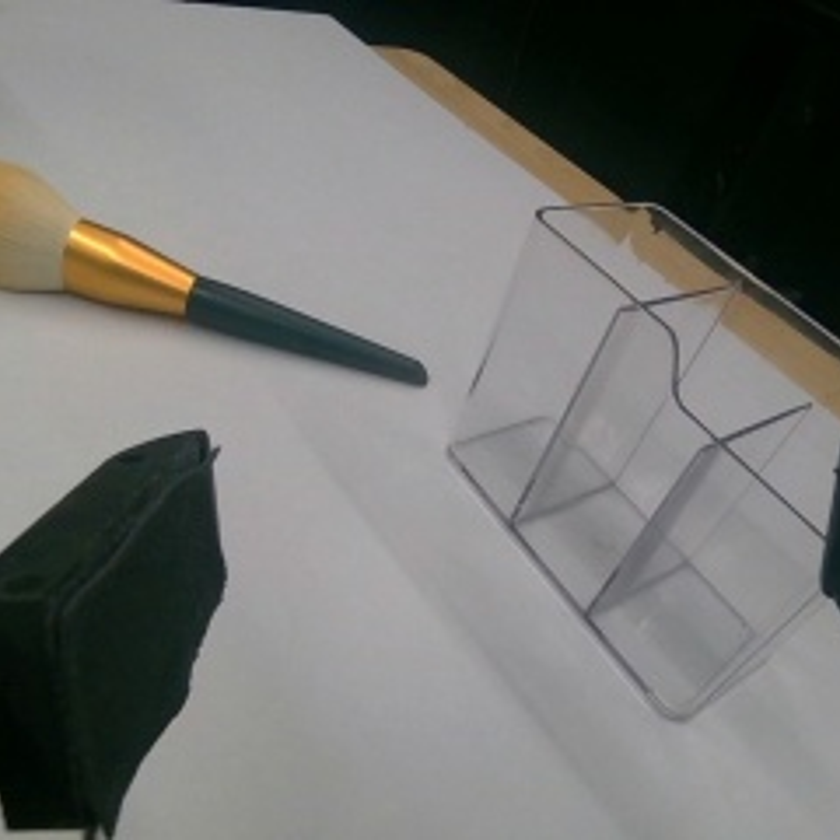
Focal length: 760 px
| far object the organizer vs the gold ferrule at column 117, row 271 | the gold ferrule |
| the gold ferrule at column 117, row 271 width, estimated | 0.024 m |
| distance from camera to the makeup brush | 0.271 m |
